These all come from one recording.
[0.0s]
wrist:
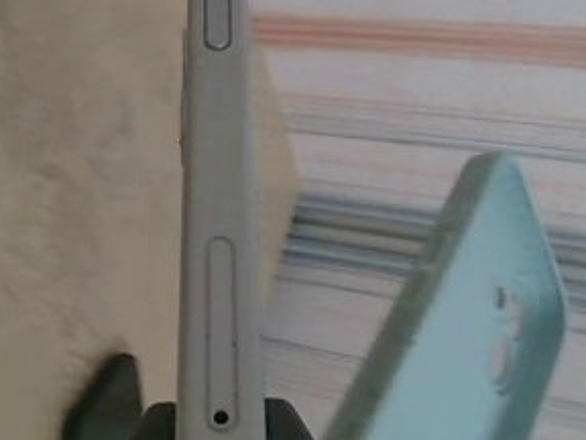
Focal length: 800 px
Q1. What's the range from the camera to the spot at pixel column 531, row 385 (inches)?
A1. 10.0 inches

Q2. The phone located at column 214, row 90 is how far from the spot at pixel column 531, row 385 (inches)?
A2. 7.5 inches

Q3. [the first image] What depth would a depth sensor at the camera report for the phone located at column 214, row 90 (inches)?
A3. 3.8 inches

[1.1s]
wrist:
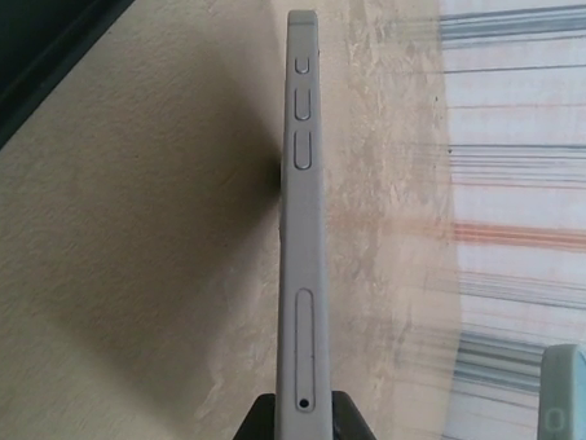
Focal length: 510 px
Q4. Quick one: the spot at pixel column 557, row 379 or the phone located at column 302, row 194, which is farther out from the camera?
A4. the spot at pixel column 557, row 379

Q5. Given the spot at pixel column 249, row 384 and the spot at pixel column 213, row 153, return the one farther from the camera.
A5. the spot at pixel column 249, row 384

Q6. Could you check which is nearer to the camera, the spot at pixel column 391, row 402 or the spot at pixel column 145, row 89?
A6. the spot at pixel column 145, row 89

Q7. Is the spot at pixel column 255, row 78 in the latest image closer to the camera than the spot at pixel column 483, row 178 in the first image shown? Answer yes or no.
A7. yes

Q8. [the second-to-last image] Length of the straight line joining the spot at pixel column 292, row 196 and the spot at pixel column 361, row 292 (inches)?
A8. 5.1 inches

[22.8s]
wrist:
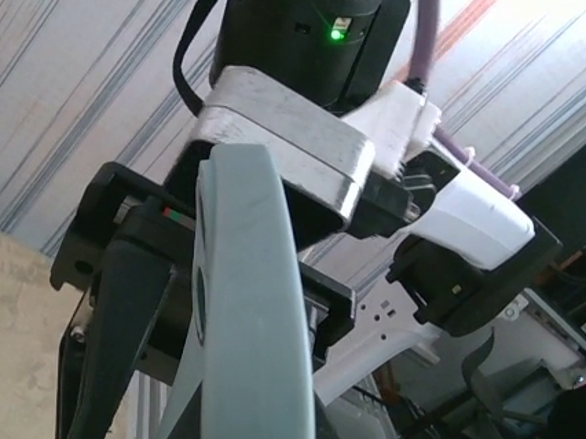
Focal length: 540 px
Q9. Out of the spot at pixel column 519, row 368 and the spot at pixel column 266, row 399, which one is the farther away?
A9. the spot at pixel column 519, row 368

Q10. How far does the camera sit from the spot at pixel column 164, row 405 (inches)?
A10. 25.3 inches

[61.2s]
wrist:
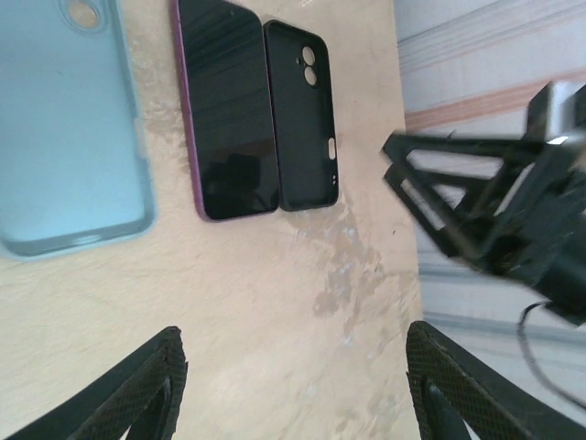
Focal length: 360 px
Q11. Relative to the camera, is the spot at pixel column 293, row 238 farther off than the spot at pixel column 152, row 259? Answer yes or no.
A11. yes

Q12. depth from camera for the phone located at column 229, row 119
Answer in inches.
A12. 9.4 inches

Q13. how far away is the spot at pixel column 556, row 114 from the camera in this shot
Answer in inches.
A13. 8.4 inches

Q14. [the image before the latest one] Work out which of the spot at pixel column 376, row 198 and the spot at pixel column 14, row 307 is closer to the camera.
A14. the spot at pixel column 376, row 198

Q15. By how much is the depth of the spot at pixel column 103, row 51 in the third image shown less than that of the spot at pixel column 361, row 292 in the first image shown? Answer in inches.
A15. 9.2 inches

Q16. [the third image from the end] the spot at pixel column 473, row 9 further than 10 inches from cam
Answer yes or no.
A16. yes

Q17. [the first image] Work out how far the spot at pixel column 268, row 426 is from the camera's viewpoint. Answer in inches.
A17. 3.3 inches

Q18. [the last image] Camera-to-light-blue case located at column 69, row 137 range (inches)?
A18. 6.8 inches

